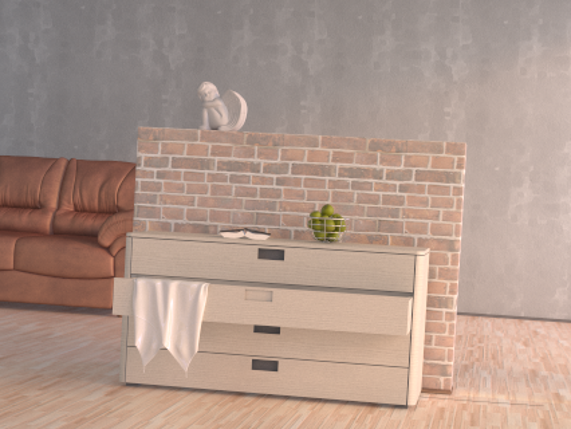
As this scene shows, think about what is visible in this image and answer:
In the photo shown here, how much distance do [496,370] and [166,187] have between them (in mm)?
1872

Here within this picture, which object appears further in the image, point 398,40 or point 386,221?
point 398,40

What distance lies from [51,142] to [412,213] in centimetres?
474

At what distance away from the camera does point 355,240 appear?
502 cm

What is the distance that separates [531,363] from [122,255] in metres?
2.56

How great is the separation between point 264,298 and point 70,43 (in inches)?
202

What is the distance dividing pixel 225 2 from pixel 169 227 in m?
4.03

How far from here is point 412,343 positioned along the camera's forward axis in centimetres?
453

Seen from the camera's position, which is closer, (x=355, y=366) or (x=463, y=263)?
(x=355, y=366)

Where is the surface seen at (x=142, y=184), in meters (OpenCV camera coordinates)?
(-0.62, -0.13, 5.18)

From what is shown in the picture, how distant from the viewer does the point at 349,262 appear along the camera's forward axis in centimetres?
456

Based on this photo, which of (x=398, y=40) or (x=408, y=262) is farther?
(x=398, y=40)

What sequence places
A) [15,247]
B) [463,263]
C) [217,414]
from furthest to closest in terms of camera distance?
1. [463,263]
2. [15,247]
3. [217,414]

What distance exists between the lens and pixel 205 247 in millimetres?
4660

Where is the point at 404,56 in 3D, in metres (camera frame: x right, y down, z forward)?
(0.86, -1.14, 8.62)

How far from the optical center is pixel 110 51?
899 cm

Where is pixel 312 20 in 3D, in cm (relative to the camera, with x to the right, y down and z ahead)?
(20, -142, 874)

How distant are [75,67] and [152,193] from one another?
413 centimetres

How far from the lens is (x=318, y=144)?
5.04 meters

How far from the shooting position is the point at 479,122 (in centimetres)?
853

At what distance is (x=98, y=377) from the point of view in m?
4.93

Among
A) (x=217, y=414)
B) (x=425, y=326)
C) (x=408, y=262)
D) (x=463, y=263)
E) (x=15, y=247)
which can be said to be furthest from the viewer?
(x=463, y=263)

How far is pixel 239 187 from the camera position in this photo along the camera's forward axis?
16.7ft
